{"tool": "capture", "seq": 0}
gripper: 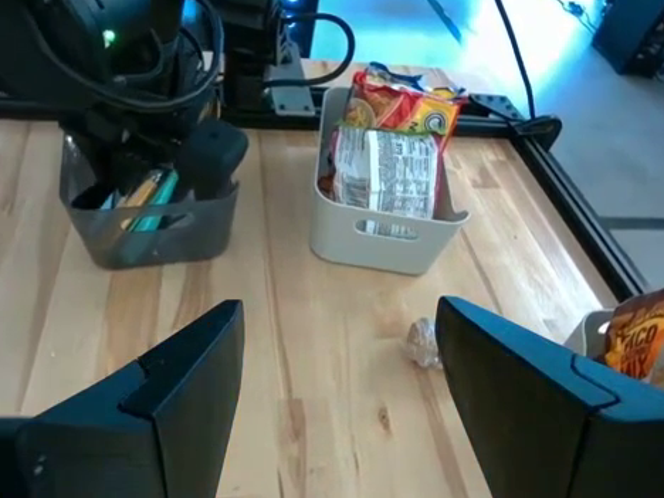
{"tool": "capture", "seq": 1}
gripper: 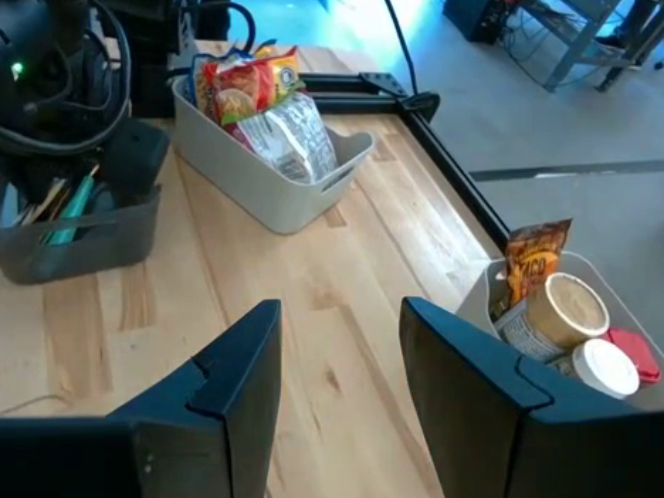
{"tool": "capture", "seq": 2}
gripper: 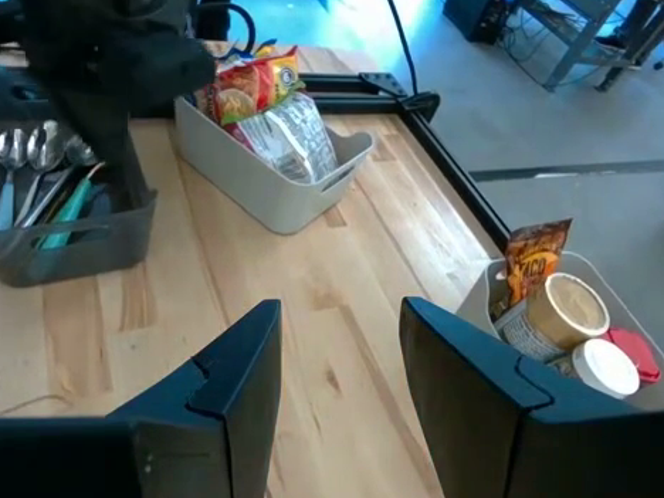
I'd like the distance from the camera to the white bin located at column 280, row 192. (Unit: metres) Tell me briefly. 0.436 meters from the camera.
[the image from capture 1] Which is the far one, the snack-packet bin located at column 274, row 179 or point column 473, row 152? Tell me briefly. The farther one is point column 473, row 152.
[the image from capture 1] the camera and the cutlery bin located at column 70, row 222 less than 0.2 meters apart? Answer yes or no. no
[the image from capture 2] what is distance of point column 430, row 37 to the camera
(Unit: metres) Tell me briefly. That's 3.165 meters.
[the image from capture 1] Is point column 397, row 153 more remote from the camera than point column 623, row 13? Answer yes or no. no
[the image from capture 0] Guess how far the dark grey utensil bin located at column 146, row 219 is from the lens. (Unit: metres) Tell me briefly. Around 0.360 meters.
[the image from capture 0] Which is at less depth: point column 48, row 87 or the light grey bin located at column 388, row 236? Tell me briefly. Point column 48, row 87 sits closer.
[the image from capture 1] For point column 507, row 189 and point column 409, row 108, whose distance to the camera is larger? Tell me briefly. Point column 507, row 189, by depth.
